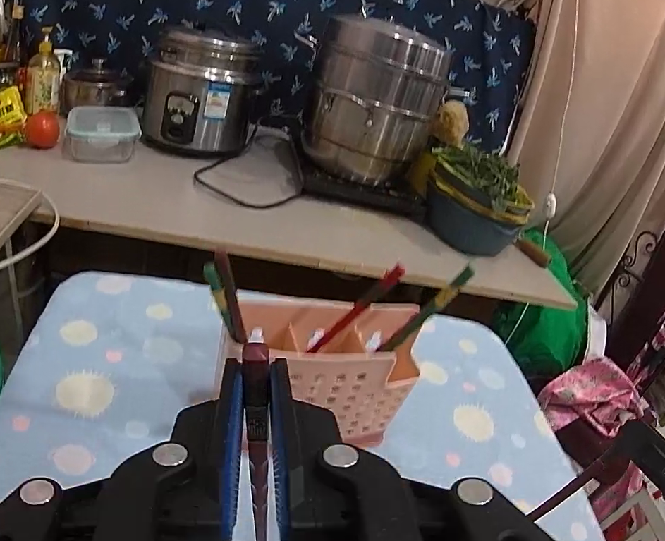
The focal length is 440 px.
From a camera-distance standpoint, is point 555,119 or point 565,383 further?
point 555,119

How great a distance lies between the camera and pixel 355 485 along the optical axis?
0.070 m

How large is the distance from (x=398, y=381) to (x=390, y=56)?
1.935ft

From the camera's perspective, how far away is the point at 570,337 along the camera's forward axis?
1.008 m

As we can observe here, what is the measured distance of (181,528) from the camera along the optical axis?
62 mm

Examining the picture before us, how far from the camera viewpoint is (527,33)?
3.401 feet

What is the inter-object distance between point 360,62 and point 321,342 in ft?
1.863

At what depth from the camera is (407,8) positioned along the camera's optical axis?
984 mm

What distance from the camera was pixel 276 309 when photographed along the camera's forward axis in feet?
1.198

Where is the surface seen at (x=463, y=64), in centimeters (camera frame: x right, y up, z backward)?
(38.3, 55.7, -106.9)

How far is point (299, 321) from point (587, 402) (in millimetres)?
973

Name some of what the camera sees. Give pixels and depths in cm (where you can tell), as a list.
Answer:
- blue spotted cloth [113, 364]: 41.7 cm
- steel steamer [378, 102]: 75.8 cm
- counter [149, 216]: 61.5 cm
- dark red chopstick [260, 518]
- rice cooker [201, 100]: 76.9 cm
- pink perforated utensil holder [353, 385]: 35.5 cm

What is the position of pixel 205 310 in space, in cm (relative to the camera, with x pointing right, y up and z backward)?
(-16.2, -5.2, -53.9)

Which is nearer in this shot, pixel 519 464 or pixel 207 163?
pixel 519 464

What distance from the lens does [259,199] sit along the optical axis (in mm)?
776

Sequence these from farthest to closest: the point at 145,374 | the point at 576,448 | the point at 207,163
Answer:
1. the point at 576,448
2. the point at 207,163
3. the point at 145,374

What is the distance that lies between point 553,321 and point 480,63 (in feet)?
2.288

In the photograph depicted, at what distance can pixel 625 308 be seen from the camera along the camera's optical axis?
48.98 inches
